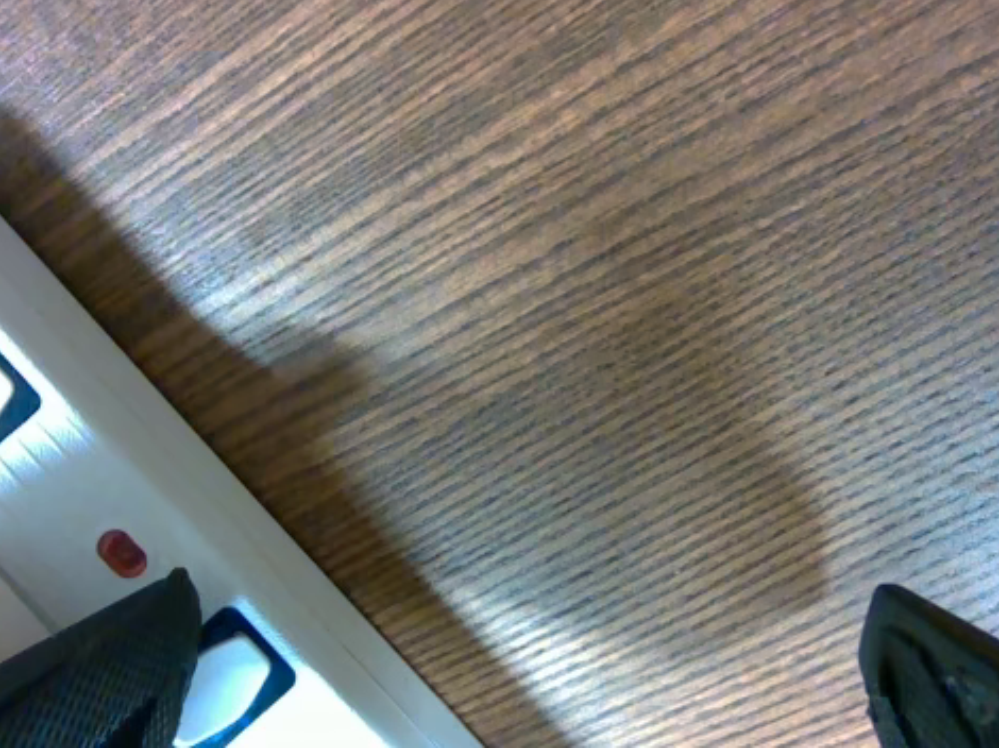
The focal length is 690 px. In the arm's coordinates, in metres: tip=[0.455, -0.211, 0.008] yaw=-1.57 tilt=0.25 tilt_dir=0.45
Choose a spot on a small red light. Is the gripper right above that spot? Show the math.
Small red light: at (120, 549)
Spot straight below the gripper: (543, 553)
Offset right in the picture: about -0.059 m
Offset up in the picture: about 0.007 m
Picture right, in the arm's axes = (cos(yaw), sin(yaw)) = (cos(-1.57), sin(-1.57)) = (0.001, -1.000)
Picture up, in the arm's axes = (-sin(yaw), cos(yaw)) = (1.000, 0.001)
Move = offset right * picture right + offset up * picture up = -0.059 * (0.001, -1.000) + 0.007 * (1.000, 0.001) = (0.007, 0.059) m
Goal = tip + move = (0.455, -0.211) + (0.007, 0.059) = (0.462, -0.152) m
Distance to move = sqrt(0.007^2 + 0.059^2) = 0.059 m
Lined up (within 0.02 m)? 0.059 >= 0.02, so no
